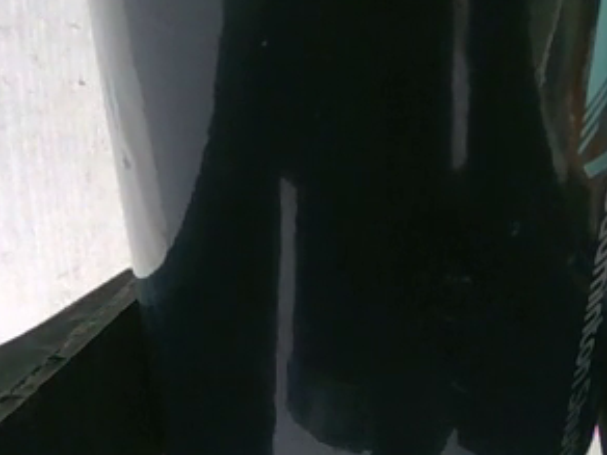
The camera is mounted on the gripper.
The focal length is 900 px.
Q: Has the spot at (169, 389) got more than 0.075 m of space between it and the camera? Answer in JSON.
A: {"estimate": true}
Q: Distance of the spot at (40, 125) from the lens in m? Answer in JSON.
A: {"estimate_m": 0.255}
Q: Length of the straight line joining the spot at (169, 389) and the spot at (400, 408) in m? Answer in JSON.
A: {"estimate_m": 0.034}
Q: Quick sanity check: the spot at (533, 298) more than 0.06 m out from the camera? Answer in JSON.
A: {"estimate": true}
